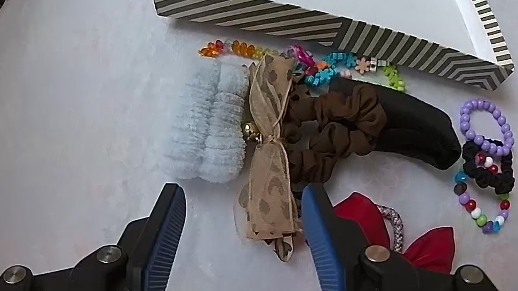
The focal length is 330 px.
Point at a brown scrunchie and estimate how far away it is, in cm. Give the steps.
Pixel: (352, 119)
Edges: (281, 133), (379, 132)
Apparent size = √((379 - 281)² + (133 - 132)²) = 98 px
True size ≈ 6.2 cm
Depth = focal length × true size / apparent size = 330 × 6.2 / 98 = 20.9 cm
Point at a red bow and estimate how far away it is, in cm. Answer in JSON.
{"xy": [432, 251], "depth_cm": 17.7}
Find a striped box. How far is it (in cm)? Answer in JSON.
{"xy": [222, 8], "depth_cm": 23.8}
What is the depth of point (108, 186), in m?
0.202
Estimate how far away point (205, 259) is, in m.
0.187
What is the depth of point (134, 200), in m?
0.200
